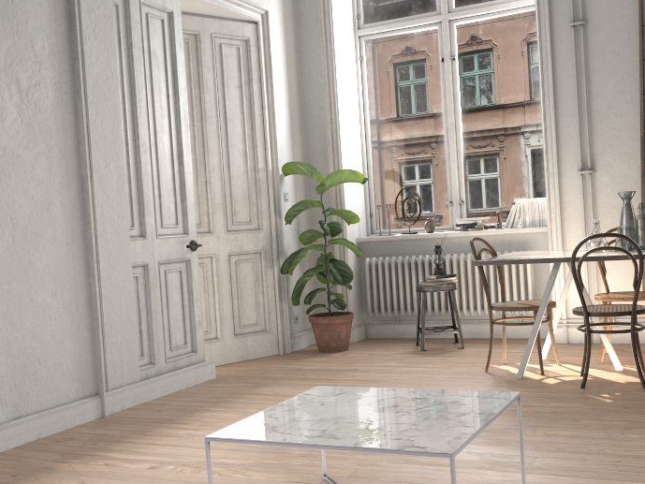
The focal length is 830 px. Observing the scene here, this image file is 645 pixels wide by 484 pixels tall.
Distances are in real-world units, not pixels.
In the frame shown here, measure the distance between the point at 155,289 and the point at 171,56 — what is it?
1.68 meters

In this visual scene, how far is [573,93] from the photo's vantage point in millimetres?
6598

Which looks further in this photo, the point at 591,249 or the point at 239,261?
the point at 239,261

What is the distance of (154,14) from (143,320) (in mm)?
2128

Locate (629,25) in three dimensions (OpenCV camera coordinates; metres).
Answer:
(2.35, -1.65, 6.40)

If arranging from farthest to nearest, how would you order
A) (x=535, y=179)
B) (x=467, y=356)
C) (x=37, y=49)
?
1. (x=535, y=179)
2. (x=467, y=356)
3. (x=37, y=49)

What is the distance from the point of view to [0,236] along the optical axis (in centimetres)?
440

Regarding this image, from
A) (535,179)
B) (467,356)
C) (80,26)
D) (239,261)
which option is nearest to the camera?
(80,26)

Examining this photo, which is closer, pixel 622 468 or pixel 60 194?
pixel 622 468

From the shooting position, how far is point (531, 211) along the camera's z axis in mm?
7055

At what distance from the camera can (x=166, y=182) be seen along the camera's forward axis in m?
5.80

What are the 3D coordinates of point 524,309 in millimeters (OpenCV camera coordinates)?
(1329, 443, 5468)

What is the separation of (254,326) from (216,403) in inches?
69.5

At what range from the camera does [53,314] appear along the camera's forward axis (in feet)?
15.5

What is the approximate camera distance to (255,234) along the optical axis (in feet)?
22.7

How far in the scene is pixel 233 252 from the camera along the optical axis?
6.78m

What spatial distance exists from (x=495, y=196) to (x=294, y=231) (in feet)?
5.97

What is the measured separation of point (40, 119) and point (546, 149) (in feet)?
12.9

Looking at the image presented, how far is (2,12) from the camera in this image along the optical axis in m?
4.50

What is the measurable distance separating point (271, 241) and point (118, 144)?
206 cm

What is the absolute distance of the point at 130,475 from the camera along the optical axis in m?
3.72

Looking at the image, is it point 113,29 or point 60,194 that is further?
point 113,29

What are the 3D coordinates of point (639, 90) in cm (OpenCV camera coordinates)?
(238, -114, 629)
